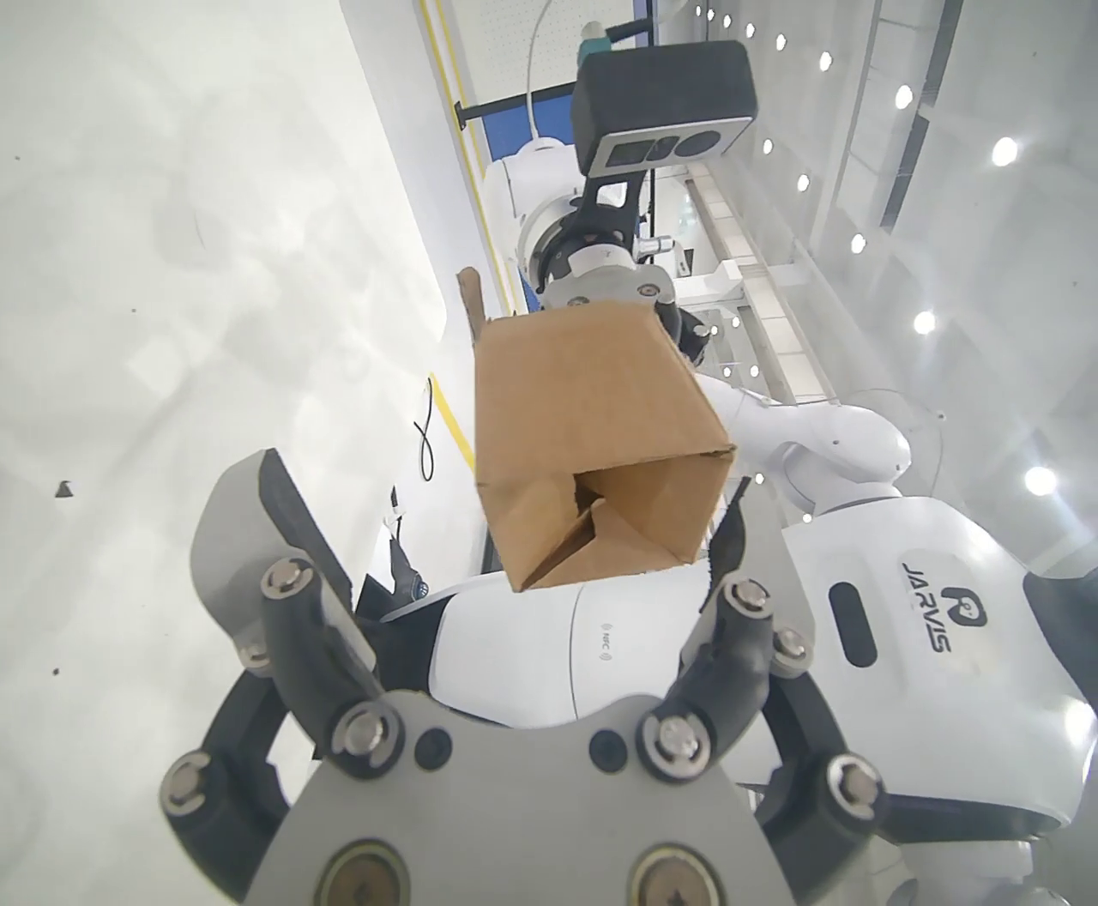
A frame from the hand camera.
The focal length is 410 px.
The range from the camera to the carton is 135 millimeters.
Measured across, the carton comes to 79 millimeters.
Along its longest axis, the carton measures 120 millimeters.
